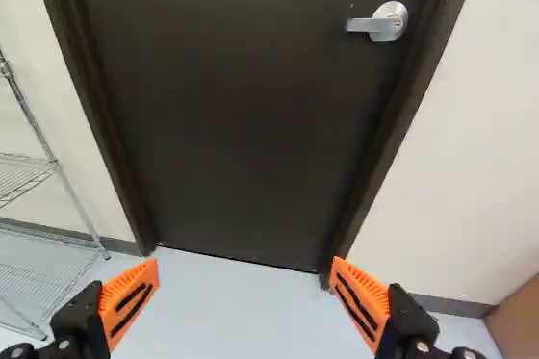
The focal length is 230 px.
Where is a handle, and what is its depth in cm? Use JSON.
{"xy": [384, 21], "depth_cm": 53.0}
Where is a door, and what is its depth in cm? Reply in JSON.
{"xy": [231, 115], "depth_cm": 77.0}
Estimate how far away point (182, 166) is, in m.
0.958
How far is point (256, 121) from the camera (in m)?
0.767
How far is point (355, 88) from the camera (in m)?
0.648
